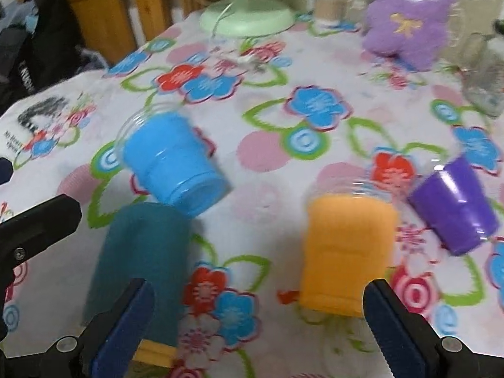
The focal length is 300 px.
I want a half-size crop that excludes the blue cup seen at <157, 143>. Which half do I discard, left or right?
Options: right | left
left
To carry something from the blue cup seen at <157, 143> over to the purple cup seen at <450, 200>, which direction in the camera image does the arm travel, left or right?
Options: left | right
right
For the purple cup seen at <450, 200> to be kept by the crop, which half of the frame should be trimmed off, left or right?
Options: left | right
left
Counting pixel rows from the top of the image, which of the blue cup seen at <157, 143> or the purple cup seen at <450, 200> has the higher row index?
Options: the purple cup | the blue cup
the purple cup
